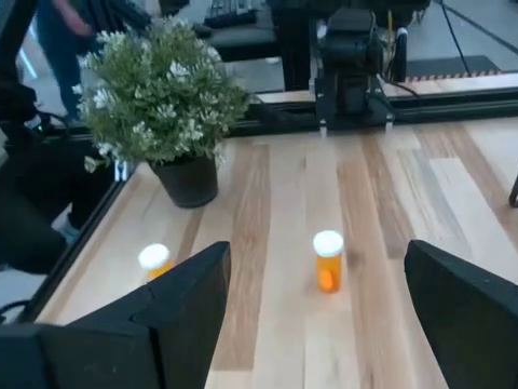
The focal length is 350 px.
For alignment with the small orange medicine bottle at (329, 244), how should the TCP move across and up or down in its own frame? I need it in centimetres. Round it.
right 3; down 9

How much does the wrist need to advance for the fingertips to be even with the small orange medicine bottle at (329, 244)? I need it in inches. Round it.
7

